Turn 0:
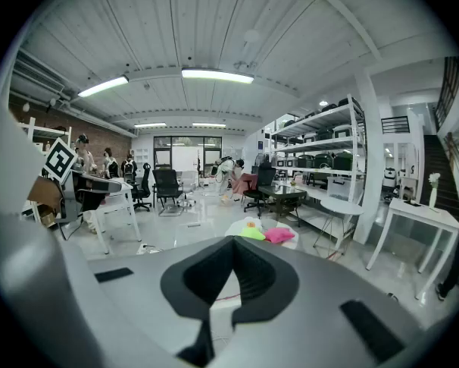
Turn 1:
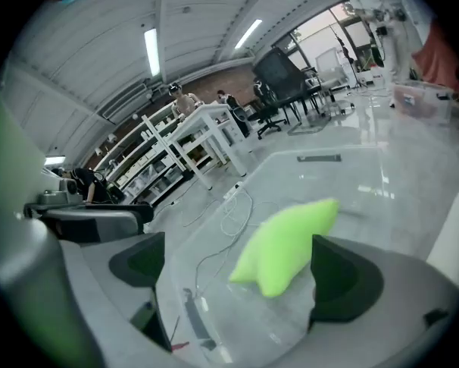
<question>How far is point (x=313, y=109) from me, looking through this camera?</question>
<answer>1.78 m from the camera.</answer>
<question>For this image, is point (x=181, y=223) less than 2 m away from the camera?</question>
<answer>Yes</answer>
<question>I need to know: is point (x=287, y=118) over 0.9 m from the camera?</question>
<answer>Yes</answer>
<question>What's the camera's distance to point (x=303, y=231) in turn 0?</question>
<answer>I'd say 1.62 m.</answer>
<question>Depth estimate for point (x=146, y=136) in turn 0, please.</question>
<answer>Close to 5.06 m.</answer>
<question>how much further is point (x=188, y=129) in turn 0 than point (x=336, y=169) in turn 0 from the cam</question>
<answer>Point (x=188, y=129) in turn 0 is 4.20 m farther back.</answer>
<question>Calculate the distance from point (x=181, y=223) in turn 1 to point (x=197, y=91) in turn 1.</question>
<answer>approx 4.21 m</answer>
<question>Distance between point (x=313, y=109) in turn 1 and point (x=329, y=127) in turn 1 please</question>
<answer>The distance is about 1.40 m.</answer>
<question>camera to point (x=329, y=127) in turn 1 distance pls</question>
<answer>Approximately 0.95 m.</answer>
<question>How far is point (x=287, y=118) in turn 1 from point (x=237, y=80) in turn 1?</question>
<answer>They're about 3.68 m apart.</answer>
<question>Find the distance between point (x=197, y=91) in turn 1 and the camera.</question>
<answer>Around 3.28 m.</answer>
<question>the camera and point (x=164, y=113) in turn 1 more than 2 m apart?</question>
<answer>Yes</answer>
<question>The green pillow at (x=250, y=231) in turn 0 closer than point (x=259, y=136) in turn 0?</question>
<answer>Yes</answer>
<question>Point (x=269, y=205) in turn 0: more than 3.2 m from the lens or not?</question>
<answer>No</answer>
